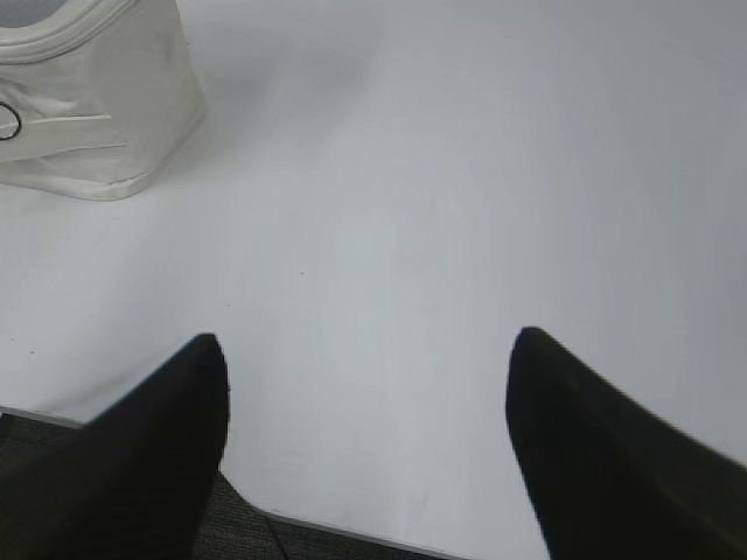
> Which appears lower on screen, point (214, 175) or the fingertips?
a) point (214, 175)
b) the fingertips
b
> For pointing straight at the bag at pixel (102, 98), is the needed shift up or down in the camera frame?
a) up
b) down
a
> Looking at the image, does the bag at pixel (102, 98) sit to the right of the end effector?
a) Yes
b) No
b
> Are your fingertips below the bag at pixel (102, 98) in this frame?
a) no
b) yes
b
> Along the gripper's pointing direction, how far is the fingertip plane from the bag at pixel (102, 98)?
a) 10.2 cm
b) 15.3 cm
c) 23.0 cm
c
